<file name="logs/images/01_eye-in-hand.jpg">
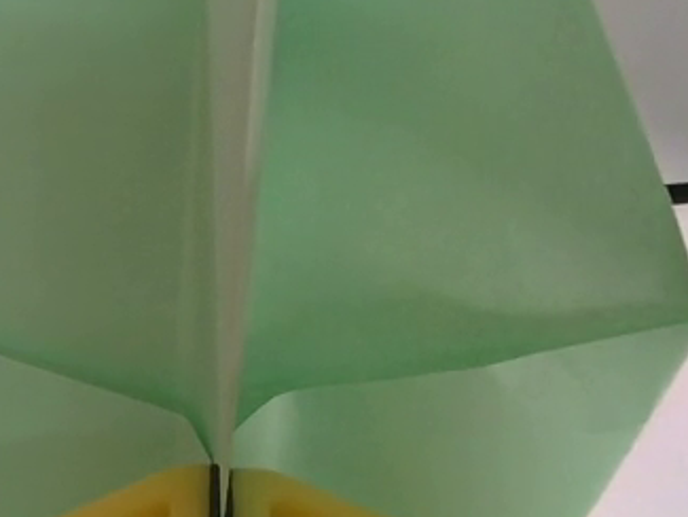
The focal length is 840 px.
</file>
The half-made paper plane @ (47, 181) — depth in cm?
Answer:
11.7 cm
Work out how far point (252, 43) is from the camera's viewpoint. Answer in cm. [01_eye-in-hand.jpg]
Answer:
13.2 cm
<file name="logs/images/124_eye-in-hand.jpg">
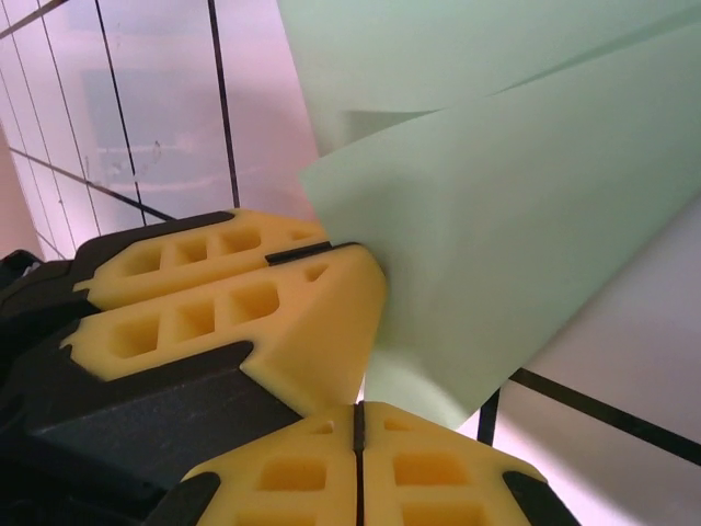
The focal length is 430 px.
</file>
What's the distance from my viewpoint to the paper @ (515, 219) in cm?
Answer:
7.9 cm
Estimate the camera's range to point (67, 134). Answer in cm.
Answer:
29.1 cm
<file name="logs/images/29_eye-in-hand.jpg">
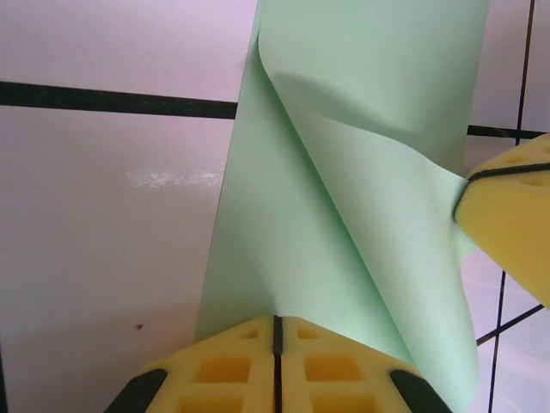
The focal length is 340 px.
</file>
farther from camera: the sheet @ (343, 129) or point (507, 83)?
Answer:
point (507, 83)
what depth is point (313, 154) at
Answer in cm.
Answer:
8.7 cm
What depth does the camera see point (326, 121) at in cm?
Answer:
8.0 cm
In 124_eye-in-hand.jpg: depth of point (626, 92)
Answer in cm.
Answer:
6.1 cm
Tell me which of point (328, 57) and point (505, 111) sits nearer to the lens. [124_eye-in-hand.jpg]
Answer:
point (505, 111)
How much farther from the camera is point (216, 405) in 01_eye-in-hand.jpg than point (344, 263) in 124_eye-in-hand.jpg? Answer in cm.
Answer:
3.1 cm
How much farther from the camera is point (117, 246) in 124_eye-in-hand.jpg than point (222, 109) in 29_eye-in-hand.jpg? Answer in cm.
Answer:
2.9 cm
